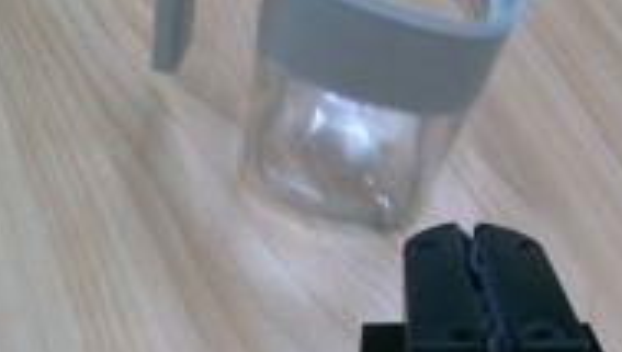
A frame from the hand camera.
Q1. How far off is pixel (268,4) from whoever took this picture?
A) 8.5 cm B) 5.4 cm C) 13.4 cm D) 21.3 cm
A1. D

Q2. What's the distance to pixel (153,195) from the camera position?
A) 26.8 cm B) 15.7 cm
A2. A

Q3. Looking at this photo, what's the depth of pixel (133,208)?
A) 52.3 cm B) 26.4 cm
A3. B

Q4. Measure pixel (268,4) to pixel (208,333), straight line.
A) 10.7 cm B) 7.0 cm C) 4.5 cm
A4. A

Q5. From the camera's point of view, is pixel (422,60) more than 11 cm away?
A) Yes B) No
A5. A

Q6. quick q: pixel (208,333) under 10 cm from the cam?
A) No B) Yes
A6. A

